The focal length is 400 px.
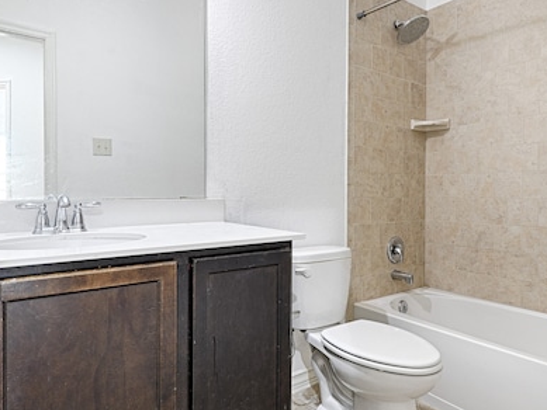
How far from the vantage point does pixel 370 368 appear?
143cm

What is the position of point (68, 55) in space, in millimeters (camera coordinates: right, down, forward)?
(-734, -535, 1429)

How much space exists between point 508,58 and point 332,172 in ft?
3.85

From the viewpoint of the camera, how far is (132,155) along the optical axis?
155cm

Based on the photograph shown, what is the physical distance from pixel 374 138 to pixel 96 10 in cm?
153

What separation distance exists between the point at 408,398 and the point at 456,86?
1852mm

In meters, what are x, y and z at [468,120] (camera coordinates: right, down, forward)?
(1.17, -0.51, 2.39)

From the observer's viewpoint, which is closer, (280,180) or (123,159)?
(123,159)

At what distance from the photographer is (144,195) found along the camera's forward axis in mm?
1569

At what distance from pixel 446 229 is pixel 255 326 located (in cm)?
172

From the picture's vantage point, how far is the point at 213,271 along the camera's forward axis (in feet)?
3.84

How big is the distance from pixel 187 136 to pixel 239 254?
2.19ft

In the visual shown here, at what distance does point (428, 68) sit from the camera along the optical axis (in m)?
2.58

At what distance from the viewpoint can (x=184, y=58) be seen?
166 centimetres

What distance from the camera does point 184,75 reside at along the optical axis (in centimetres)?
166

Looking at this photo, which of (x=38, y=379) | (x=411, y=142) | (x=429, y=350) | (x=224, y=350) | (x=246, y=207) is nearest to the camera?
(x=38, y=379)

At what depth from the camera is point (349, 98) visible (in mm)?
2188

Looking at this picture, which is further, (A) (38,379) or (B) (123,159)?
(B) (123,159)

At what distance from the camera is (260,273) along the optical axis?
127 centimetres

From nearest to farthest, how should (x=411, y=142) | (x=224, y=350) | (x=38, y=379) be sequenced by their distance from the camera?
(x=38, y=379) → (x=224, y=350) → (x=411, y=142)

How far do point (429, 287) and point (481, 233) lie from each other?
0.49 m

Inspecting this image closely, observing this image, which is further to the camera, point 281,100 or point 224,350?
point 281,100

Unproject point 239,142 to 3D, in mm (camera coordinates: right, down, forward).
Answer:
(-152, -282, 1804)
